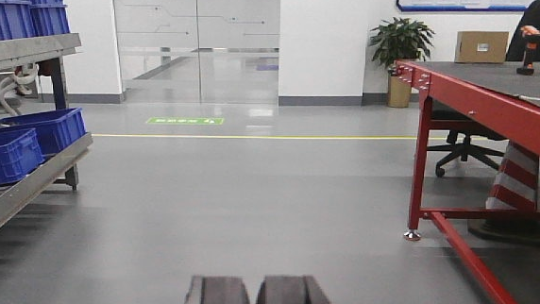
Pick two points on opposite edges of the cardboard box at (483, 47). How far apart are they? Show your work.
Actual size ≈ 23.5 cm
Opposite edges: (456, 47), (506, 47)
Apparent size = 506 − 456 = 50 px
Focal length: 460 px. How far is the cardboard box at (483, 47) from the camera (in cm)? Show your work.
Distance from the camera = focal length × actual size ÷ apparent size = 460 × 23.5 ÷ 50 = 216.2 cm
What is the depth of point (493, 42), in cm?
229.2
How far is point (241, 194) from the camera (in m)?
2.720
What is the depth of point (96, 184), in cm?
290.1
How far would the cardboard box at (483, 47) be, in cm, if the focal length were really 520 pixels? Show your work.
Distance from the camera = focal length × actual size ÷ apparent size = 520 × 23.5 ÷ 50 = 244.4 cm
